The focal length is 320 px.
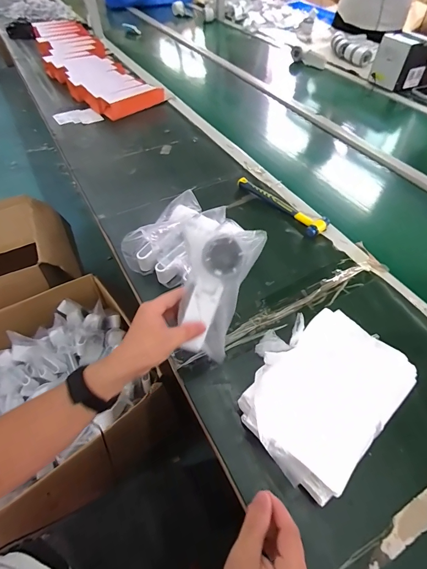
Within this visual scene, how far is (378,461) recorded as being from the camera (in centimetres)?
41.5

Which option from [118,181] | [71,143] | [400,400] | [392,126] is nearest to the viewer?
[400,400]

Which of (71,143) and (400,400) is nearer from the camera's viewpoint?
(400,400)

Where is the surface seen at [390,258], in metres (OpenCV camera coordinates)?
(0.977, -0.144, 1.769)

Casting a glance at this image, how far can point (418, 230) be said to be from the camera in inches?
65.45

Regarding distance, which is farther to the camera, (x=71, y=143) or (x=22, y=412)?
(x=71, y=143)

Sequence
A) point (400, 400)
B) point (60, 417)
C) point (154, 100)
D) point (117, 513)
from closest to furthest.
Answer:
point (60, 417)
point (400, 400)
point (117, 513)
point (154, 100)

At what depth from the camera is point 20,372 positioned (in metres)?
0.885

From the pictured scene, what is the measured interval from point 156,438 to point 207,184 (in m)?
0.617

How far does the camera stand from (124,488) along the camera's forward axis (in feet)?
2.161

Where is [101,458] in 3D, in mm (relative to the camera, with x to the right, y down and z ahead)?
(-245, 380, 702)

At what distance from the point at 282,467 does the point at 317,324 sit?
8.02 inches

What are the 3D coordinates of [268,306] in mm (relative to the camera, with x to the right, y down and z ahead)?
(98, 40, 574)

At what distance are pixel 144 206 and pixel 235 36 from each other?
174.5 centimetres

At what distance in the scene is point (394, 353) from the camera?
46.7 cm

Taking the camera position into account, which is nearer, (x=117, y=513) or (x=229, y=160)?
(x=117, y=513)

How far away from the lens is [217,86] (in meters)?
1.667

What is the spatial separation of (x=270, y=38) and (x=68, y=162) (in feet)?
4.606

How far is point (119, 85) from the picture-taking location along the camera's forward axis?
1065 millimetres

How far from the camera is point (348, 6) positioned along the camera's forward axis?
5.139ft

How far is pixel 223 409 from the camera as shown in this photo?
0.464 metres

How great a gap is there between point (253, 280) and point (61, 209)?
1565 millimetres

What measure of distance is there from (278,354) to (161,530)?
42.8 cm
